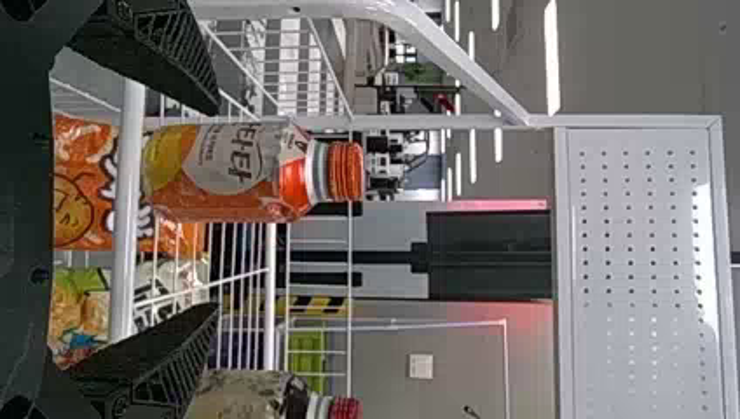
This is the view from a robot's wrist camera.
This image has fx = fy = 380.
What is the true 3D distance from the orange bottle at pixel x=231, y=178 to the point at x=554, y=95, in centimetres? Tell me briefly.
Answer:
Roughly 447 centimetres.
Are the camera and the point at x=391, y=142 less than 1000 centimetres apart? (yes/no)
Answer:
yes
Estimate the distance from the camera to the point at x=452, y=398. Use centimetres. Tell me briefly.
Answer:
Maybe 198 centimetres.
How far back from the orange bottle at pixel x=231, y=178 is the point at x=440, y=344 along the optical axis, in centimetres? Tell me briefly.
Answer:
It's 180 centimetres deeper.
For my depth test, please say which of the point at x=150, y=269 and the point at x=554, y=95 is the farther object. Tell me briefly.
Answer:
The point at x=554, y=95 is farther.
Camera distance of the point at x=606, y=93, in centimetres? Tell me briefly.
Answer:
It's roughly 304 centimetres from the lens.
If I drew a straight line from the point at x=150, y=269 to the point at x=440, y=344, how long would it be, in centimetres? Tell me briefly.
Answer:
My estimate is 182 centimetres.
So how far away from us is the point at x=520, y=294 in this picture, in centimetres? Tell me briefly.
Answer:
144 centimetres or so.
